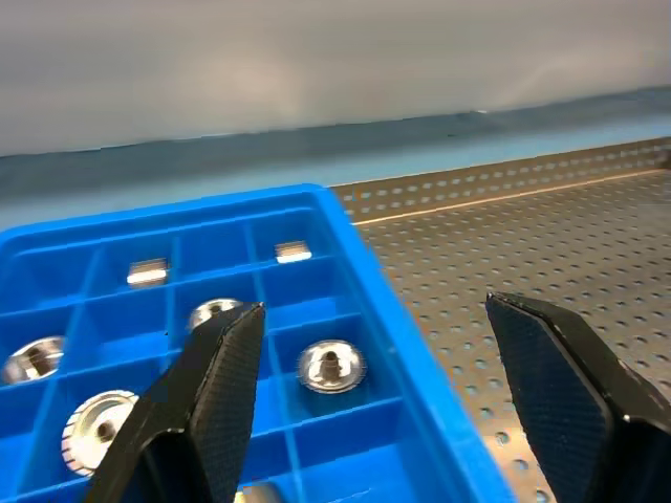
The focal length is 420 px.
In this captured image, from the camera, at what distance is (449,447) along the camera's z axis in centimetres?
16.4

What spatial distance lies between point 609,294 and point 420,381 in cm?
24.6

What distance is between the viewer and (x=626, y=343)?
0.999 feet

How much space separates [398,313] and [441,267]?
0.168m

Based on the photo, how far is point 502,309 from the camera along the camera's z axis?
0.097 m

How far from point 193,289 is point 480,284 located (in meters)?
0.236

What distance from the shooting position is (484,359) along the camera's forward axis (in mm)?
294

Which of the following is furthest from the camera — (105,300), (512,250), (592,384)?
(512,250)

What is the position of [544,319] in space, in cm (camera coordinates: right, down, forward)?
(4.0, 1.3, 8.1)

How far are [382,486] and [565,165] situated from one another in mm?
457

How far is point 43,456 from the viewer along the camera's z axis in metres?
0.184

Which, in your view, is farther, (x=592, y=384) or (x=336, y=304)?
(x=336, y=304)

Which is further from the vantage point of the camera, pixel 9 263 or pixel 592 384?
pixel 9 263

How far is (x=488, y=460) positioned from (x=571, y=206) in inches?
15.30

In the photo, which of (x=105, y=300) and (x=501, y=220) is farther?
(x=501, y=220)

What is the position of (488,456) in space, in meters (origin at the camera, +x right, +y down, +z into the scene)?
(0.058, 0.079, 0.161)

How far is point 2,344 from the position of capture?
25.0cm

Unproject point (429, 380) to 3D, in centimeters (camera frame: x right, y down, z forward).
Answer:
(4.2, 5.9, 19.1)

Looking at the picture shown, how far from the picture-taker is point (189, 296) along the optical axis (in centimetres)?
27.0

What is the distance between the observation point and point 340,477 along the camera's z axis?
0.210m

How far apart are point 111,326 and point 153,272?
1.84 inches

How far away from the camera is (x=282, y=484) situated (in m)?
0.201

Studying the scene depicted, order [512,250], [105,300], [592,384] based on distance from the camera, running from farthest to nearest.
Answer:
1. [512,250]
2. [105,300]
3. [592,384]
